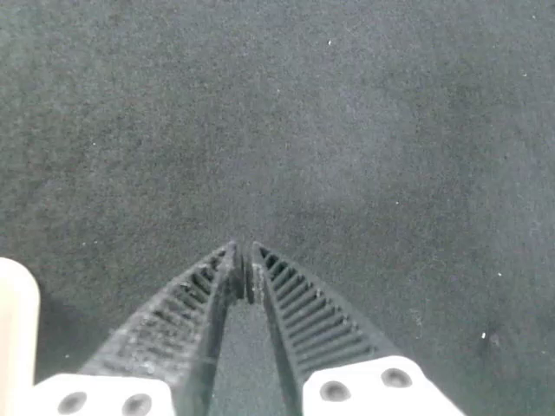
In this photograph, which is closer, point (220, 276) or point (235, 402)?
point (220, 276)

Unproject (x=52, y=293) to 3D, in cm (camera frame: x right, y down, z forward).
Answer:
(-9.4, 3.5, 15.9)

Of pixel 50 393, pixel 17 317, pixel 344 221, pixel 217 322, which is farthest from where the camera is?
pixel 344 221

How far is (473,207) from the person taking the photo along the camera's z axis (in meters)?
0.196

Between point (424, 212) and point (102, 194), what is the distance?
0.149 meters

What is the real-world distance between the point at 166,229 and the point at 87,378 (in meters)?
0.099

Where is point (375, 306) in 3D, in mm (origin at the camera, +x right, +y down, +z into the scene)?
(41, 45, 179)

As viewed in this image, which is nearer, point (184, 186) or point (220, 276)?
point (220, 276)

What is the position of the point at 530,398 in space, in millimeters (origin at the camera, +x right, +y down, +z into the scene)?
(115, 89, 182)

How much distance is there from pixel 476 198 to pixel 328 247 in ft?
0.266

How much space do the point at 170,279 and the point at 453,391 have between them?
0.136 meters

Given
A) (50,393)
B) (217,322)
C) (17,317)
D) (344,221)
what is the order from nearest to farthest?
(50,393)
(217,322)
(17,317)
(344,221)

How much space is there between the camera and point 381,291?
0.594ft

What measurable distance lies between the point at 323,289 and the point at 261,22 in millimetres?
148

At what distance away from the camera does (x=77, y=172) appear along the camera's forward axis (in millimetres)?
169

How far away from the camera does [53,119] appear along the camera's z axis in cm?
17.2

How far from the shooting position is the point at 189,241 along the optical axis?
0.563ft

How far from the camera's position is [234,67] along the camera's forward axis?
18.9 centimetres

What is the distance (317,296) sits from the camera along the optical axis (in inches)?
4.13

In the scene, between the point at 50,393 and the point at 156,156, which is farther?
the point at 156,156

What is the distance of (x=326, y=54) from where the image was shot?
0.198 meters

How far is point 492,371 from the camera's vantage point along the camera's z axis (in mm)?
182

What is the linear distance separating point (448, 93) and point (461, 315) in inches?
4.43
